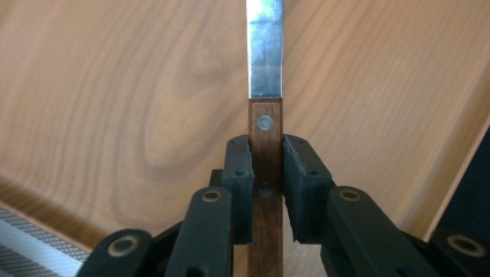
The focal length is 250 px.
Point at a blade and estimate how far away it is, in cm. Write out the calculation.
Location: (265, 49)
Opposite edges: (247, 49), (282, 49)
Size in pixels = 282 − 247 = 35 px
True size ≈ 1.2 cm
Distance = focal length × true size ÷ size in pixels = 250 × 1.2 ÷ 35 = 8.6 cm
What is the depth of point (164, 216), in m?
0.134
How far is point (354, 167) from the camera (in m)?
0.139
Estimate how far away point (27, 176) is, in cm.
13.0
